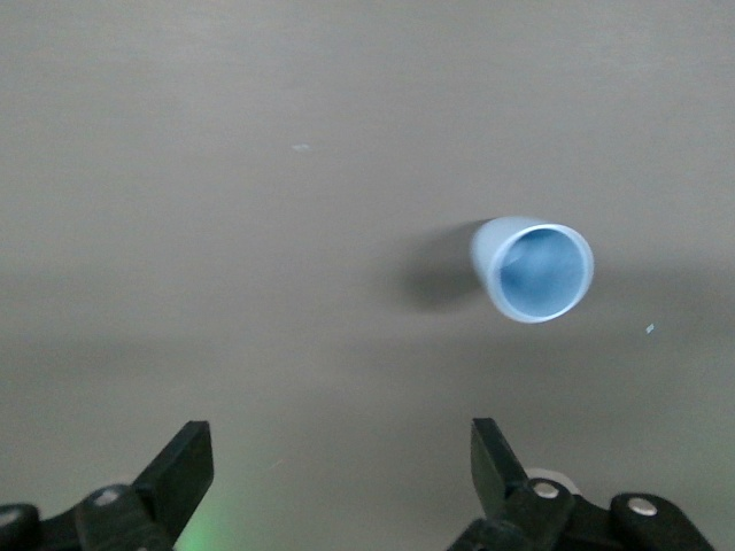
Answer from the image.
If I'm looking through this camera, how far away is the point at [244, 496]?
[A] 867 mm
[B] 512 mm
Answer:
B
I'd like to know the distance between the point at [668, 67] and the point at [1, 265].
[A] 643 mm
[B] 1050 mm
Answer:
A
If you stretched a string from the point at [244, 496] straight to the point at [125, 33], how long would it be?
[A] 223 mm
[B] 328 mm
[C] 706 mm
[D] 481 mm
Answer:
D
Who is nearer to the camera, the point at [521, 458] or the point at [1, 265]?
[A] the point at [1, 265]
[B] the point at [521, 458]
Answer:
A
